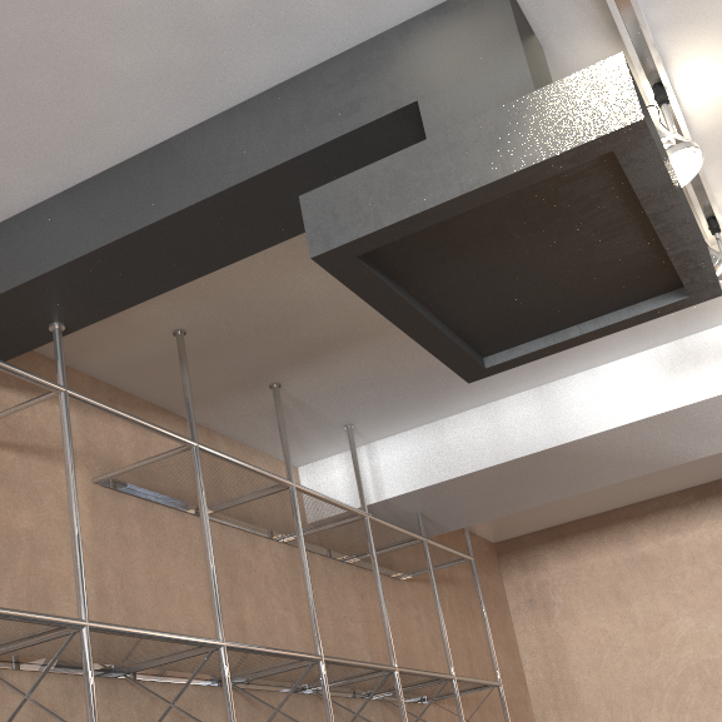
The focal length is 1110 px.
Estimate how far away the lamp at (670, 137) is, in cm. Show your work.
Opposite edges: (655, 82), (693, 178)
Real size: about 23.2 cm
Size in the image = sqrt((693 - 655)^2 + (178 - 82)^2) = 103 px
Depth = focal length * real size / size in the image = 1110 * 23.2 / 103 = 250.0 cm
